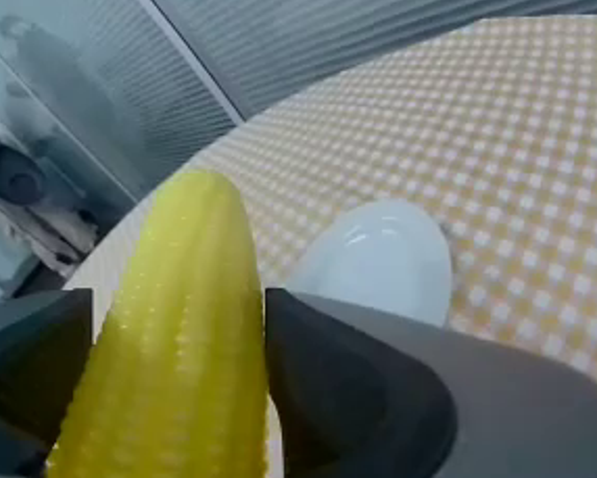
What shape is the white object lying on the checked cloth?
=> It looks like a rounded oval.
How far would I have to move to get from the spot at 69,211 to the spot located at 370,261 in a straight line? (Unit: inches)
=> About 85.4 inches apart.
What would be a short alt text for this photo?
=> Gripper holding corn above a checked tablecloth
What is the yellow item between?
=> The dark gripper jaws
